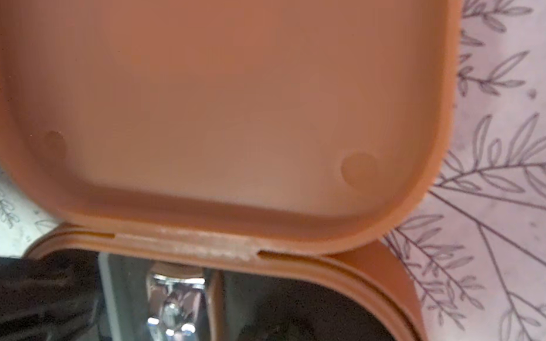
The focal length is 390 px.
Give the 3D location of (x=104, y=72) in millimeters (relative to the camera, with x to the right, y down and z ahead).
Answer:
(-40, -22, 92)

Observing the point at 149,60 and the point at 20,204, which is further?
the point at 20,204

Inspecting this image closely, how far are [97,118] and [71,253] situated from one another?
0.033 metres

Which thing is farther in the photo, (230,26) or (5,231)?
(5,231)

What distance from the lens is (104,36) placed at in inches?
3.53

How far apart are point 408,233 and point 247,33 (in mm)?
58

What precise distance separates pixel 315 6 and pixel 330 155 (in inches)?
1.17

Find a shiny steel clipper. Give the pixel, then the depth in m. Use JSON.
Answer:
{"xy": [176, 331], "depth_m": 0.100}

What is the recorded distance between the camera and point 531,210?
0.087 m

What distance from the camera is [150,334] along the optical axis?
0.103m

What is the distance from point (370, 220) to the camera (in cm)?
8.5

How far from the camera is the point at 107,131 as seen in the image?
0.096 meters

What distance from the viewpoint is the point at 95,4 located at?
8.8cm

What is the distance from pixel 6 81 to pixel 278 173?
72mm

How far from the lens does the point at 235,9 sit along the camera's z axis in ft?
0.270

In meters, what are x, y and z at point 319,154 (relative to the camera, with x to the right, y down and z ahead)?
(0.010, -0.004, 0.088)

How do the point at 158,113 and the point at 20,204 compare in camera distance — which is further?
the point at 20,204

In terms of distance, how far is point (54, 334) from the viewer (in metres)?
0.103
